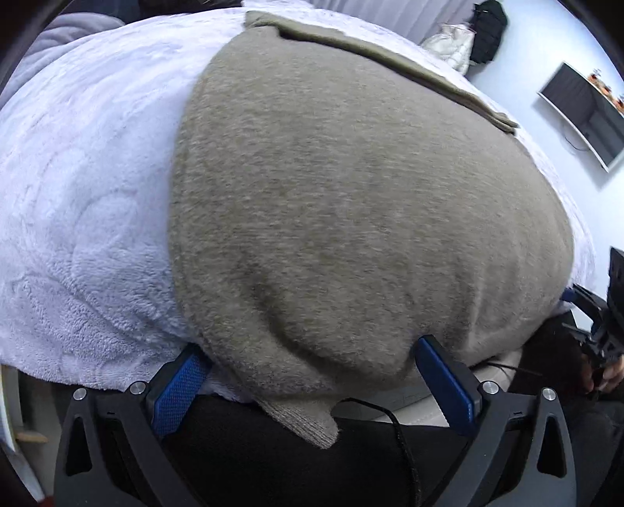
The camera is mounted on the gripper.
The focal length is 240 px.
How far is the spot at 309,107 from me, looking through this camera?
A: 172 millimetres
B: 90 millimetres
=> B
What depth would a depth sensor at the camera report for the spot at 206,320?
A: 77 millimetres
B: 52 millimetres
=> A
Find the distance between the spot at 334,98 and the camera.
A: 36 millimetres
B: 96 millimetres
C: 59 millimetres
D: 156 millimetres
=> B
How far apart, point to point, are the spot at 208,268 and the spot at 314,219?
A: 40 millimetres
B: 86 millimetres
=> A
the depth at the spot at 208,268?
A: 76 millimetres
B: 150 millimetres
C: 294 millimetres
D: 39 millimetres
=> A
